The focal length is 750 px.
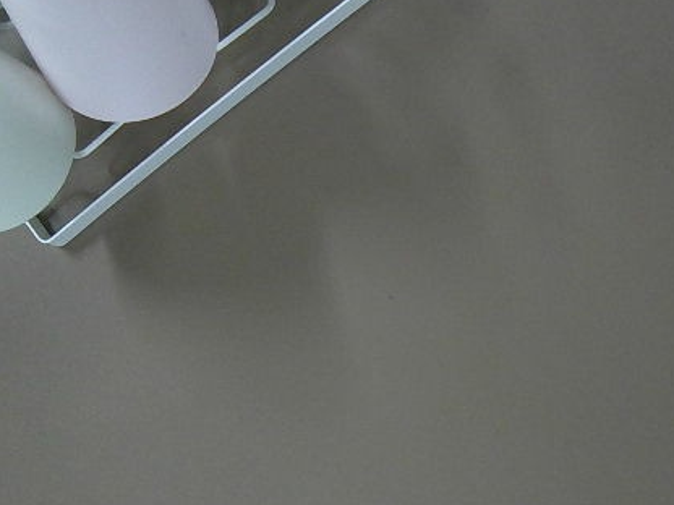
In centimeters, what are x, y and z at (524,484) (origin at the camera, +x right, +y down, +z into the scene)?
(9.1, 11.3, 35.8)

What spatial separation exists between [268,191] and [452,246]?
100 millimetres

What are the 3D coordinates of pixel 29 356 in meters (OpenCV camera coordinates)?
(-0.163, 0.056, 0.410)

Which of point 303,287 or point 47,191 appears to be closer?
point 47,191

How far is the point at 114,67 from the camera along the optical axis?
0.955 ft

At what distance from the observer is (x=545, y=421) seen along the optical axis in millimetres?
359

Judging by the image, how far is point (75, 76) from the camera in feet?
0.97

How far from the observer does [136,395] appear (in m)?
0.40

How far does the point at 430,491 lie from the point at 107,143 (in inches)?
9.75

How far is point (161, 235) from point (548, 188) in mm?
202

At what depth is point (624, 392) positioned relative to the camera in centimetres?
35.5

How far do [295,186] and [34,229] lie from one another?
0.14 m

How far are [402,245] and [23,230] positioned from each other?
0.20 meters

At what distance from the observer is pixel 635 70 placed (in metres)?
0.37

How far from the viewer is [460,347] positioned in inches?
14.61

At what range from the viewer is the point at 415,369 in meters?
0.37

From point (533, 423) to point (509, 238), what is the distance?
0.09m

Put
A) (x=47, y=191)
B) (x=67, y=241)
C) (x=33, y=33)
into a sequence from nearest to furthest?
1. (x=33, y=33)
2. (x=47, y=191)
3. (x=67, y=241)

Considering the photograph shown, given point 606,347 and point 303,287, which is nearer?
point 606,347

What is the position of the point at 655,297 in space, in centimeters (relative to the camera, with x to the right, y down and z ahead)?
(15.5, 2.2, 35.7)

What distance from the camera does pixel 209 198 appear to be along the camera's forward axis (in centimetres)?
40.3

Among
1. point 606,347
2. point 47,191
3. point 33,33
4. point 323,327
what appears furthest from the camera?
point 323,327
